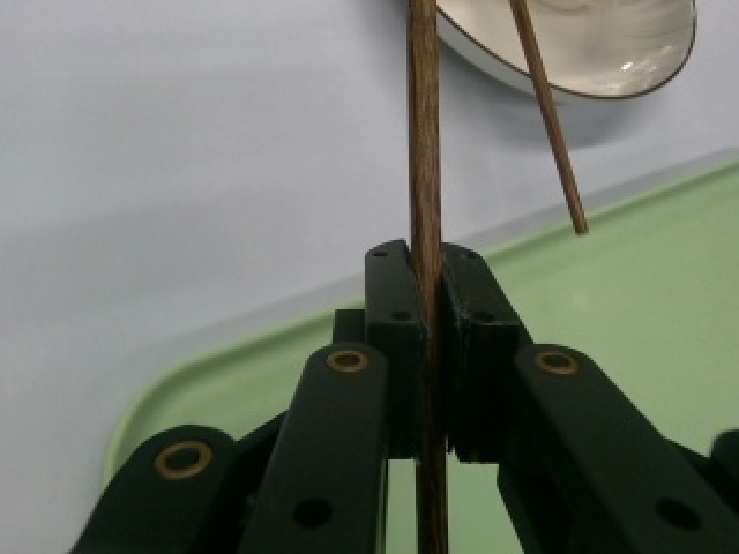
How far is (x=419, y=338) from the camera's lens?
7.5 cm

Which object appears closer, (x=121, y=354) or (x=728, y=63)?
(x=121, y=354)

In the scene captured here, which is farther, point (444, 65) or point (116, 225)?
point (444, 65)

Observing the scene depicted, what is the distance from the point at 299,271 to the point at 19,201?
0.305ft

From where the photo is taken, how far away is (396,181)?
0.210m

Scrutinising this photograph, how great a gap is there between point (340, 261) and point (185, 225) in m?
0.057

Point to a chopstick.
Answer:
(423, 139)

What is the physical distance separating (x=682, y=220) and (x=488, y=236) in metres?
0.115

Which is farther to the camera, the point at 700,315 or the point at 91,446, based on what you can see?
the point at 700,315

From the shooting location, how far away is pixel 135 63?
189mm

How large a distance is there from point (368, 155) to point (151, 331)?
10.9 cm

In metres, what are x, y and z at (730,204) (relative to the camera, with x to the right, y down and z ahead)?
(0.197, -0.040, 0.271)

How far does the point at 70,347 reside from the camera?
152mm

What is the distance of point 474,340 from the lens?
77 mm

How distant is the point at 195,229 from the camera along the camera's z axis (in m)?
0.176

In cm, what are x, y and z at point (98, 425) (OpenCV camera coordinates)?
(-8.1, 4.4, 14.8)

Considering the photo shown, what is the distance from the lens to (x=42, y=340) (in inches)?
5.93

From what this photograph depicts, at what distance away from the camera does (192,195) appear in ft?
0.591
